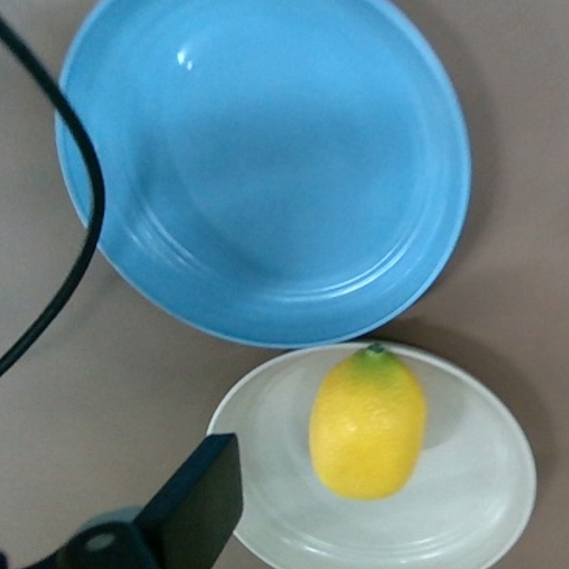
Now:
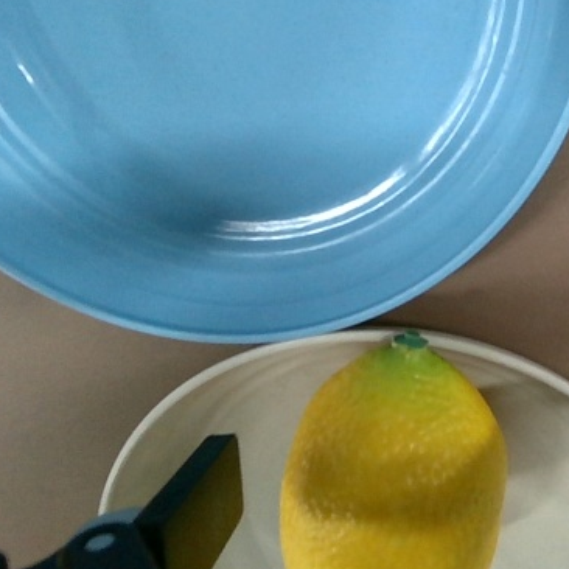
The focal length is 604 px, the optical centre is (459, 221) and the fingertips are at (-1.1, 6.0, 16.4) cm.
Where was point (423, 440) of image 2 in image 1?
[383, 400]
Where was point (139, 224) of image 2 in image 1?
[231, 284]
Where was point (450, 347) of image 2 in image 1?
[399, 352]
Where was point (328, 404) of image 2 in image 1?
[335, 381]
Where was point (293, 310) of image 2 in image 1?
[314, 330]
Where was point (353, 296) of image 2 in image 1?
[348, 323]
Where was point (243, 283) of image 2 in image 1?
[286, 315]
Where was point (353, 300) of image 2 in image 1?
[349, 325]
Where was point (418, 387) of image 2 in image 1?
[379, 372]
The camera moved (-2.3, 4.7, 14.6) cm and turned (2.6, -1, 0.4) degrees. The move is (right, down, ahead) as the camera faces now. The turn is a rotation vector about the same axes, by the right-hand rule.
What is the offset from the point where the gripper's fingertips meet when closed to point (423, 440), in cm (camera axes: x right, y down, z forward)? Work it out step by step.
Same point in image 1: (383, 400)
Lens distortion: small
Corrected for the turn = (383, 400) rotated by (-2.6, 1, -0.4) degrees = (394, 430)
Shift in x = 394 - 423 = -29 px
Pixels from centre = 394 - 459 = -65 px
Depth = (focal length * move right - pixels from centre * move ahead) / shift = (604 * (-2.3) - (-65) * 14.6) / (-29) = (-1389.2 - (-949)) / (-29) = -440.2 / (-29) = 15.2 cm
Right of the camera = (x - centre x) * depth / focal length = (423 - 459) * 15.2 / 604 = -0.9 cm
Down from the camera = (y - centre y) * depth / focal length = (440 - 221) * 15.2 / 604 = 5.5 cm
From the fingertips = (right, down, depth) - fingertips = (-0.9, 5.5, 15.2) - (-1.1, 6.0, 16.4) = (0.2, -0.5, -1.2) cm
Between the fingers? yes
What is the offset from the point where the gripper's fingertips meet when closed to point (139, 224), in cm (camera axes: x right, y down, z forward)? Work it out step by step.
Same point in image 1: (231, 284)
Lens distortion: small
Corrected for the turn = (231, 284) rotated by (-2.6, 1, -0.4) degrees = (242, 313)
Shift in x = 242 - 139 = 103 px
Pixels from centre = 242 - 459 = -217 px
Depth = (focal length * move right - pixels from centre * move ahead) / shift = (604 * (-2.3) - (-217) * 14.6) / 103 = (-1389.2 - (-3168.2)) / 103 = 1779 / 103 = 17.3 cm
Right of the camera = (x - centre x) * depth / focal length = (139 - 459) * 17.3 / 604 = -9.2 cm
Down from the camera = (y - centre y) * depth / focal length = (224 - 221) * 17.3 / 604 = 0.1 cm
From the fingertips = (right, down, depth) - fingertips = (-9.2, 0.1, 17.3) - (-1.1, 6.0, 16.4) = (-8.1, -5.9, 0.9) cm
Between the fingers? no
